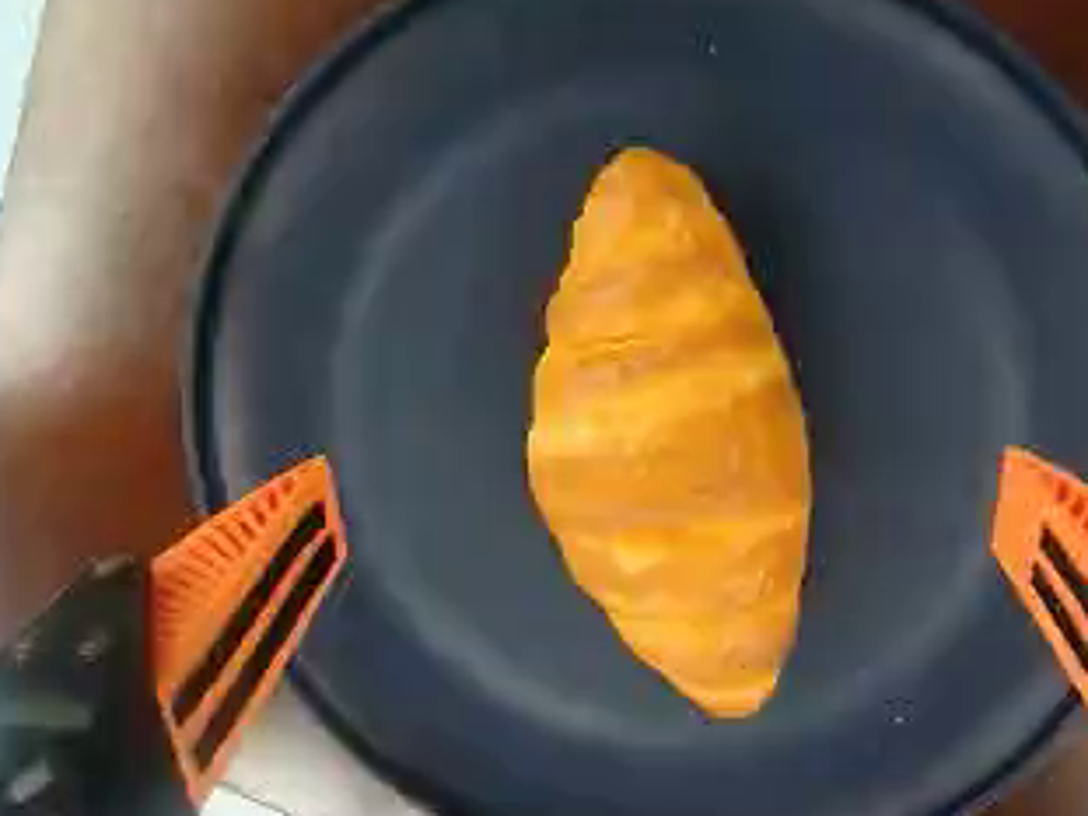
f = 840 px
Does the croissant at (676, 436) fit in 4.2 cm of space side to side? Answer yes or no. No.
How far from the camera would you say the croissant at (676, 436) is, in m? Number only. 0.182
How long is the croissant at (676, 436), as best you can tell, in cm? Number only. 12.8
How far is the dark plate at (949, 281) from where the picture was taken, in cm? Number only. 21.0
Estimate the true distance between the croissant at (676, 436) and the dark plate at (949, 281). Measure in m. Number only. 0.082
